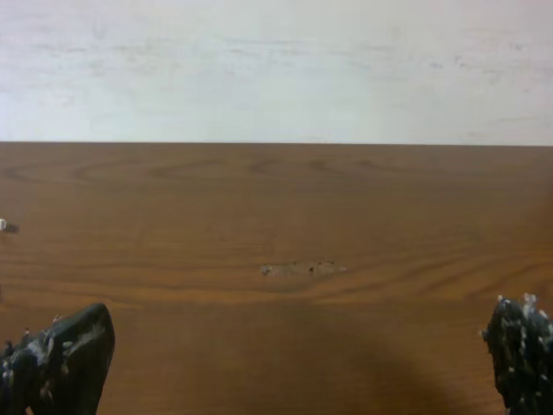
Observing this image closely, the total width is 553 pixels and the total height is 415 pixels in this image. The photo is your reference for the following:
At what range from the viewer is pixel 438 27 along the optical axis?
52.9cm

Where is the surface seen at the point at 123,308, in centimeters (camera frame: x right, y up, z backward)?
(-12.7, -8.4, -31.8)

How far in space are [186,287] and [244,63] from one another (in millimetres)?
356

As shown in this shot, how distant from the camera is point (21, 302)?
322 millimetres

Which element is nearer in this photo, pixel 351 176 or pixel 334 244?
pixel 334 244

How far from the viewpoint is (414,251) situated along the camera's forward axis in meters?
0.39

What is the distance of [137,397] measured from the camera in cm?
25.3

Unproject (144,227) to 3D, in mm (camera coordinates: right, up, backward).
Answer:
(-144, -22, -416)

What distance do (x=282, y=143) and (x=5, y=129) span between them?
0.43 metres

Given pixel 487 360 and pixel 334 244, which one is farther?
pixel 334 244

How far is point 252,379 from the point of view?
0.26 meters

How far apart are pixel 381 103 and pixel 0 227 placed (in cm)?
53.1

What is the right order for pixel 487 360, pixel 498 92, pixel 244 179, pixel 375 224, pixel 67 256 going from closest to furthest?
pixel 487 360 < pixel 67 256 < pixel 375 224 < pixel 244 179 < pixel 498 92

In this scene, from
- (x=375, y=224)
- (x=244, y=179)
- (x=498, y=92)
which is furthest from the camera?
(x=498, y=92)

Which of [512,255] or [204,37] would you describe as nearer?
[512,255]

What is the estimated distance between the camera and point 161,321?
308 mm

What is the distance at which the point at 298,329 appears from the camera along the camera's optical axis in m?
0.30

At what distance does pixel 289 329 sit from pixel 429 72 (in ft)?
1.51

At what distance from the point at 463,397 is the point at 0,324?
354mm

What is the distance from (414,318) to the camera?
31.1 centimetres

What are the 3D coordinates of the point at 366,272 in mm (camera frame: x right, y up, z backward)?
(88, -63, -359)

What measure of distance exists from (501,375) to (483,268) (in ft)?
1.04

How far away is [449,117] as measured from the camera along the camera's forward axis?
60.2cm
